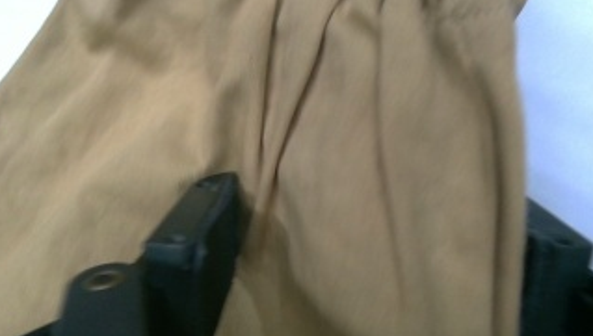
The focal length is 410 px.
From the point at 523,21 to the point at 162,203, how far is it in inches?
4.56

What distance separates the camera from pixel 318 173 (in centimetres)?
9.5

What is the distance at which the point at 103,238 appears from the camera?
10.3cm

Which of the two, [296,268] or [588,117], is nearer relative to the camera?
[296,268]

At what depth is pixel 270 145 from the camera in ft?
0.330

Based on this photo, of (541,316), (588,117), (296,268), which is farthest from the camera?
(588,117)

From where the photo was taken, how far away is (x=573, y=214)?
0.105 metres

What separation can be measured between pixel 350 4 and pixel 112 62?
75 mm

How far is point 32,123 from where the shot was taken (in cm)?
12.3

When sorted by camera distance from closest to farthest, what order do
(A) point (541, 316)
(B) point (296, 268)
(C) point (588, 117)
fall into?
(A) point (541, 316) < (B) point (296, 268) < (C) point (588, 117)

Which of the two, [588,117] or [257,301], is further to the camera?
[588,117]

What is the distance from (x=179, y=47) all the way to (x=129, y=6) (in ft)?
0.068

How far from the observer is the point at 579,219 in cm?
10.4

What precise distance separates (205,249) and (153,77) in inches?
3.00

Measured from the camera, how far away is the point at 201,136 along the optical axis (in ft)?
0.352

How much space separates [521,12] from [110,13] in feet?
0.406

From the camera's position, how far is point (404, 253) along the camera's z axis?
8.4cm

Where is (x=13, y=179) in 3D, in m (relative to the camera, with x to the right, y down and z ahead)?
(-0.080, 0.003, 0.116)

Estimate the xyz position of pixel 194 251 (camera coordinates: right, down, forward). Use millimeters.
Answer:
(-17, 14, 67)

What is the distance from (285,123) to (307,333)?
0.164ft

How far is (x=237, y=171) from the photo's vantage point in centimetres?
10.4

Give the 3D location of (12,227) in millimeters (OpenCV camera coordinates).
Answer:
(-76, 16, 110)

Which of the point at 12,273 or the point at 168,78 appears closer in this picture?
the point at 12,273
